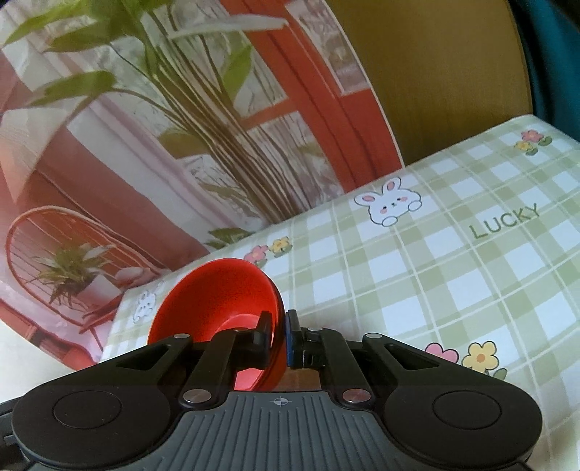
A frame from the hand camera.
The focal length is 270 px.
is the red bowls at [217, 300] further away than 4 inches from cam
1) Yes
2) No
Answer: 1) Yes
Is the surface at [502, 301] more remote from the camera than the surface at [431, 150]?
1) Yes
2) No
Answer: 2) No
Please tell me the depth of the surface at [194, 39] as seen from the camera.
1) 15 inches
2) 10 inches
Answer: 2) 10 inches
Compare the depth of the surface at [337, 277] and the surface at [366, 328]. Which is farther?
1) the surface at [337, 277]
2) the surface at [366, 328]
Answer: 1) the surface at [337, 277]
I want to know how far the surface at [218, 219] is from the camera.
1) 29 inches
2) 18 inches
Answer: 2) 18 inches
